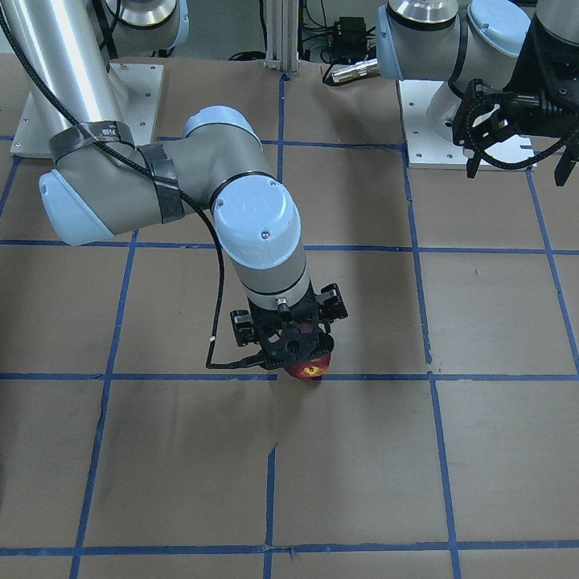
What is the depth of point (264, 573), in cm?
71.9
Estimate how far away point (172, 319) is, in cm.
89.7
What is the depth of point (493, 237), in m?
1.002
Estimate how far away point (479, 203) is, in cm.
104.3
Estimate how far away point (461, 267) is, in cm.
96.8
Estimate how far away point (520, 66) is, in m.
0.475
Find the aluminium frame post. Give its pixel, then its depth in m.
(282, 16), 1.090 m
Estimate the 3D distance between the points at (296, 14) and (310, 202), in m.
0.383
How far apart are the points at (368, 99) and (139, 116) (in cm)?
46.2
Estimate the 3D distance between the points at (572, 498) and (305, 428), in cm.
38.7
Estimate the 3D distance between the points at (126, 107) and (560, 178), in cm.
84.4
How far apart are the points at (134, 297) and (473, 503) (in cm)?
60.2
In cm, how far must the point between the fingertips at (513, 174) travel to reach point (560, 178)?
4.6
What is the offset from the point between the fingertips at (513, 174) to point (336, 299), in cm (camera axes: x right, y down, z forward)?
-18.2, 13.3, 11.4
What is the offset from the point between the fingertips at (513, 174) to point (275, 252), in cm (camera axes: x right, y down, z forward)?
-24.4, 8.8, -6.8
